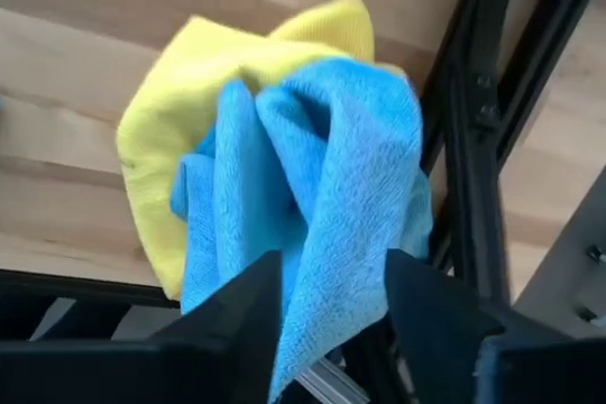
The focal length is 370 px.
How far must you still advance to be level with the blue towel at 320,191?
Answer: 4.4 cm.
